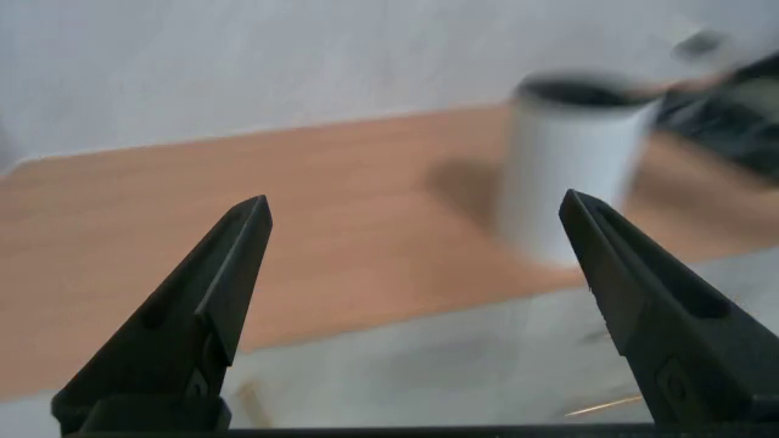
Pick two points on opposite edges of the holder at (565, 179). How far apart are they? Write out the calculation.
Actual span ≈ 23.0 cm
Edges: (544, 262), (592, 77)
Span in the image = √((592 - 544)² + (262 - 77)²) = 191 px
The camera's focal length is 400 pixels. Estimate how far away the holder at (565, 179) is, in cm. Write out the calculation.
Depth = focal length · actual span / span in the image = 400 · 23.0 / 191 = 48.2 cm
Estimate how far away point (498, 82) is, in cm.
96.7
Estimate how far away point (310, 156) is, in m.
0.78
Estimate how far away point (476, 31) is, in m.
0.88
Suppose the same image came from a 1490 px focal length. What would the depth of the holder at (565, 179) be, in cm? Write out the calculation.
Depth = focal length · actual span / span in the image = 1490 · 23.0 / 191 = 179.4 cm
